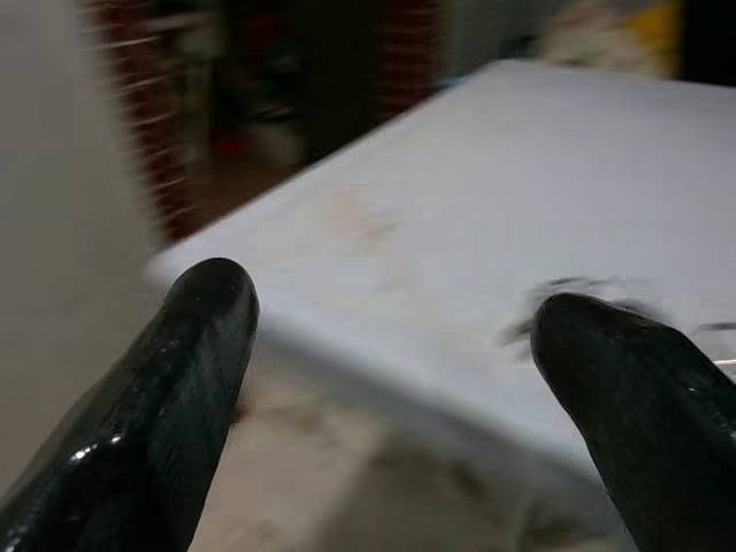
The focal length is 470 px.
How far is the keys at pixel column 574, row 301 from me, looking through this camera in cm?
9.5 cm

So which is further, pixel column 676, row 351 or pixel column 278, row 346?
Pixel column 278, row 346

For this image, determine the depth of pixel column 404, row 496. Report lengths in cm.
88.0 cm

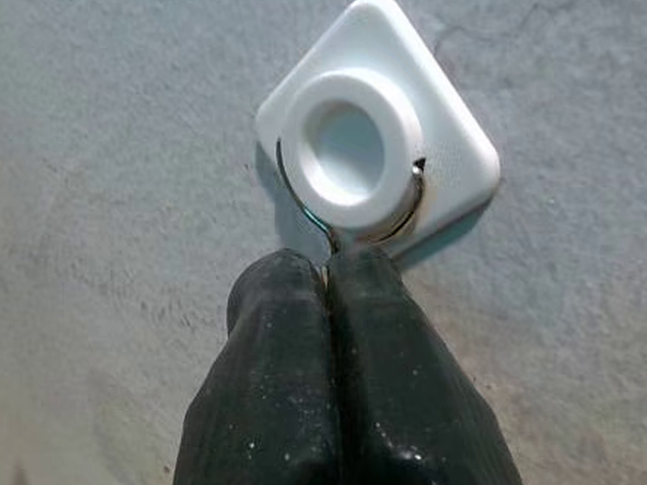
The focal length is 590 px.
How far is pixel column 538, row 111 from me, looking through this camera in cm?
9.6 cm

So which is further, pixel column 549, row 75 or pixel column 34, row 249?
Pixel column 34, row 249

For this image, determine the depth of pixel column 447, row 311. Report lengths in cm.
11.5 cm

